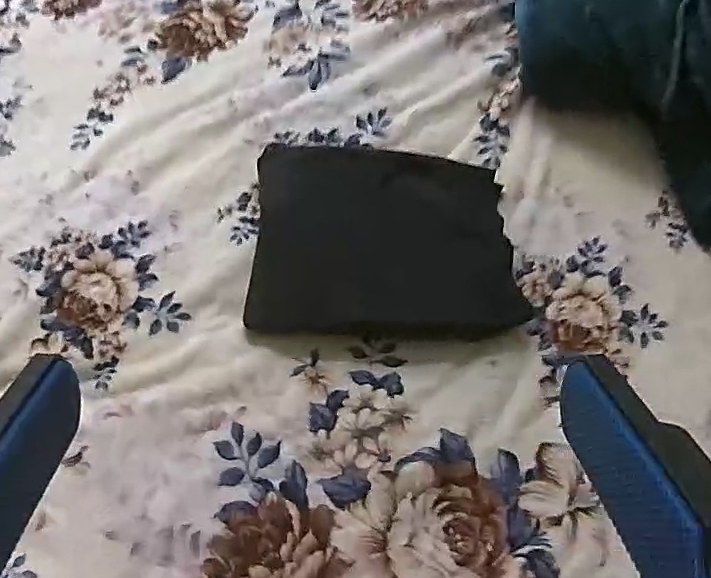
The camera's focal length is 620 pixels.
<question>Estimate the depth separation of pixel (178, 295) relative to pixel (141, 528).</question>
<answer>12.9 cm</answer>
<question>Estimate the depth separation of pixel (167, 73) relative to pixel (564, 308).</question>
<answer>14.8 cm</answer>
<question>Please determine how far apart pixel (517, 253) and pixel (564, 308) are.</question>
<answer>8.7 cm</answer>
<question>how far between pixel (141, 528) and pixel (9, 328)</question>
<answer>27.4 cm</answer>
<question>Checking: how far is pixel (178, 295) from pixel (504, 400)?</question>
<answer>36.7 cm</answer>
